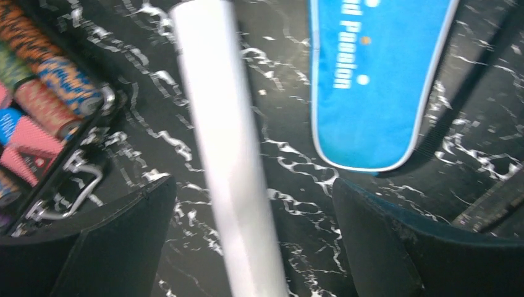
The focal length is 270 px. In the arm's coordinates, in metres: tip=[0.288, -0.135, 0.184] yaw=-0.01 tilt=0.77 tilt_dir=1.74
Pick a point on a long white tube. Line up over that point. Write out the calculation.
Long white tube: at (210, 59)
Going straight down, the gripper lands at: (279, 148)
Gap right in the picture ≈ -0.062 m
Gap up in the picture ≈ 0.091 m
Picture right, in the arm's axes = (cos(yaw), sin(yaw)) = (cos(-0.01), sin(-0.01)) = (1.000, -0.010)
Picture up, in the arm's axes = (-sin(yaw), cos(yaw)) = (0.010, 1.000)
Move = gap right × picture right + gap up × picture up = -0.062 × (1.000, -0.010) + 0.091 × (0.010, 1.000) = (-0.061, 0.092) m
New position = tip + move = (0.288, -0.135) + (-0.061, 0.092) = (0.227, -0.043) m
Length of the move = √((-0.061)² + 0.092²) = 0.110 m
Lined up before the move (within 0.02 m)? 0.110 ≥ 0.02, so no
